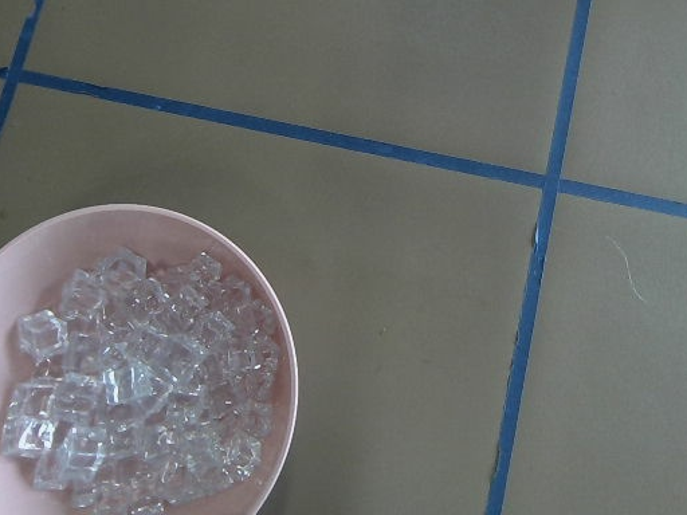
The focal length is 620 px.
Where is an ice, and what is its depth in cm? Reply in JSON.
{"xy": [42, 330], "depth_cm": 38.9}
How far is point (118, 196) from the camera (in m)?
0.446
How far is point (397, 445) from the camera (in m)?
0.416
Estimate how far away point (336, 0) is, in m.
0.468
